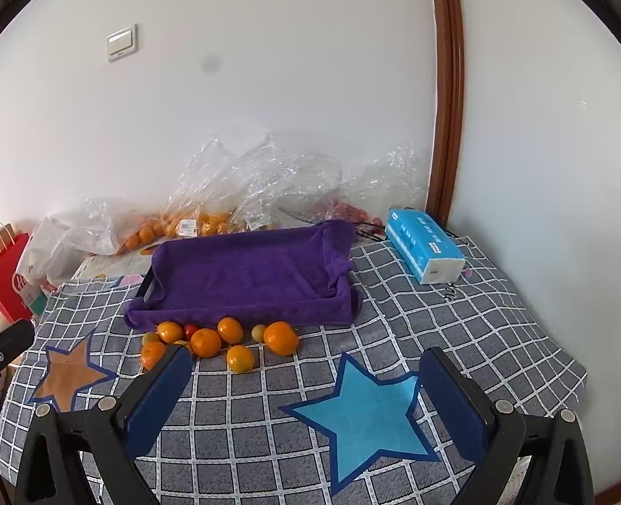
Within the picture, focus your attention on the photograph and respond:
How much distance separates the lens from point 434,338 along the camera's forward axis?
1.041 feet

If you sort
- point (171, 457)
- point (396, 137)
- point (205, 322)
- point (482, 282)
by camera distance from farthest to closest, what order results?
point (396, 137) > point (482, 282) > point (205, 322) > point (171, 457)

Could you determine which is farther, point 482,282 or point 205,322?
point 482,282

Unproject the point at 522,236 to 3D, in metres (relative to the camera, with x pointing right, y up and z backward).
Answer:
(0.428, 0.040, -0.418)

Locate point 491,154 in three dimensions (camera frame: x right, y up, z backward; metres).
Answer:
(0.403, 0.226, -0.471)

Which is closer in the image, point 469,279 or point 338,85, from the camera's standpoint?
point 469,279

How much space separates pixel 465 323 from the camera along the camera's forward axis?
13.12 inches

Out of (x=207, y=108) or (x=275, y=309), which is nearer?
(x=275, y=309)

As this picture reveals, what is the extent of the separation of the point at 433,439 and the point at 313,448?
0.127 m

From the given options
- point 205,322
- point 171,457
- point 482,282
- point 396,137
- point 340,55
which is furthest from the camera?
point 396,137

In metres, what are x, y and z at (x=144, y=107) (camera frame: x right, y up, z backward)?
(-0.390, 0.353, -0.479)

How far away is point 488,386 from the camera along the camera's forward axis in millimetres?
244

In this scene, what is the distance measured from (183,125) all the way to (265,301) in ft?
1.503

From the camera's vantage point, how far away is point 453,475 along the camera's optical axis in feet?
0.552

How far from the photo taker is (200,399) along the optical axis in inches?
9.90

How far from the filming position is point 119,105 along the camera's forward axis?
0.457 metres

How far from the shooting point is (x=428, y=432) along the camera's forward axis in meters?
0.215

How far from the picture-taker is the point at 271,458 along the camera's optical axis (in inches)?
7.92

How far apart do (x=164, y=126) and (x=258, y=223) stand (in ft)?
1.119

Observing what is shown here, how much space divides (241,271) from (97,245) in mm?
373

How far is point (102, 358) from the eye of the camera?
28.0 centimetres

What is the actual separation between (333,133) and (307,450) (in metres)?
0.612

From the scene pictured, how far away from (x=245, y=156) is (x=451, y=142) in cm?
51.3
